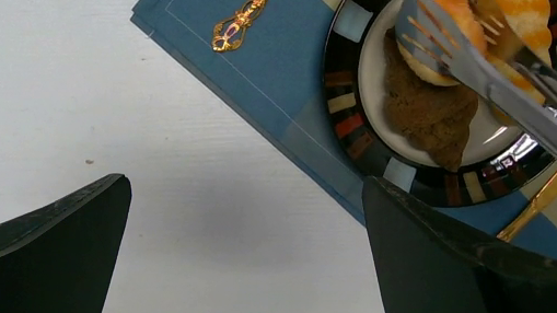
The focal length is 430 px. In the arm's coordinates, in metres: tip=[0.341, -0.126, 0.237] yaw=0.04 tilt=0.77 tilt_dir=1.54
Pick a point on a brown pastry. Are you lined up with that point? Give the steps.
Brown pastry: pixel (429, 114)
Spot straight below the gripper: (240, 127)
Error right in the image ≈ 0.142 m
Error up in the image ≈ 0.013 m
Image right, in the arm's axes = (cos(yaw), sin(yaw)) = (cos(0.04), sin(0.04)) = (0.999, 0.040)
Image up, in the arm's axes = (-sin(yaw), cos(yaw)) = (-0.040, 0.999)
Move = error right × image right + error up × image up = 0.142 × (0.999, 0.040) + 0.013 × (-0.040, 0.999) = (0.141, 0.019) m
Goal = tip + move = (0.341, -0.126) + (0.141, 0.019) = (0.482, -0.107) m
Distance to move = √(0.141² + 0.019²) = 0.142 m
Lined up (within 0.02 m)? 0.142 ≥ 0.02, so no
